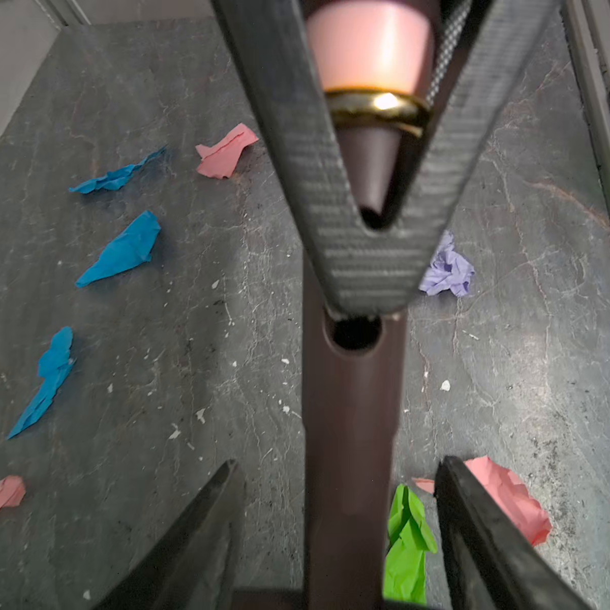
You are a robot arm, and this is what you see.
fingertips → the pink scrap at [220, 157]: 35.1 cm
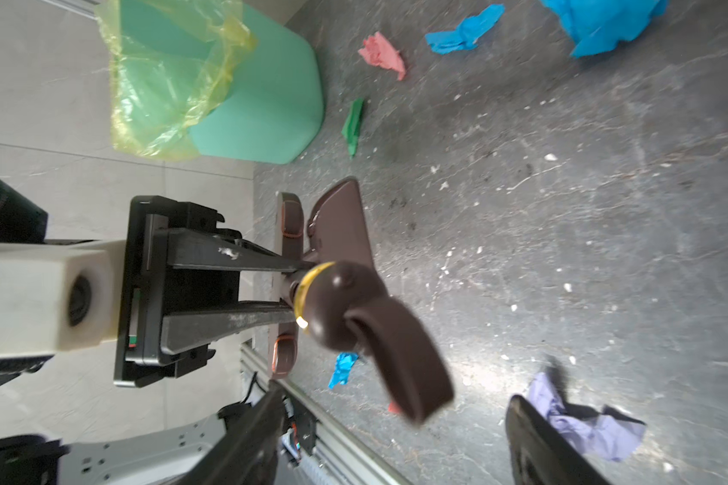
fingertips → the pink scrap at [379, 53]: 41.2 cm
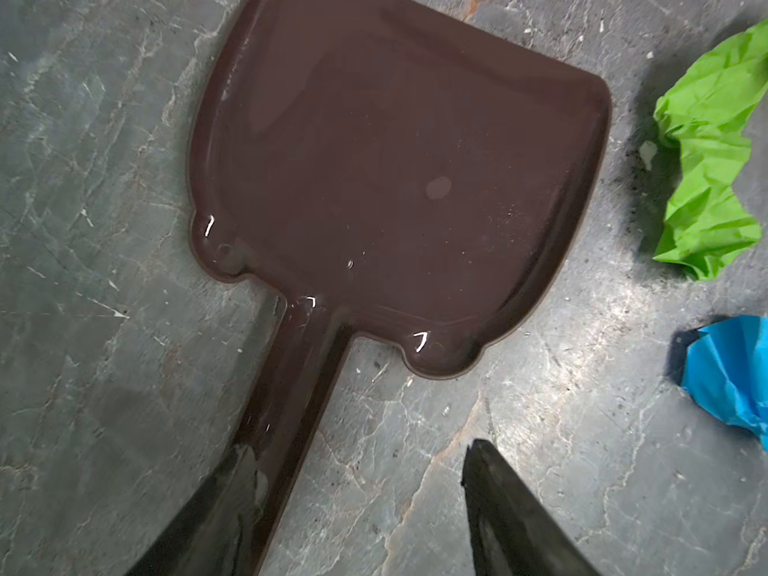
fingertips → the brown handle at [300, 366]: 7.4 cm
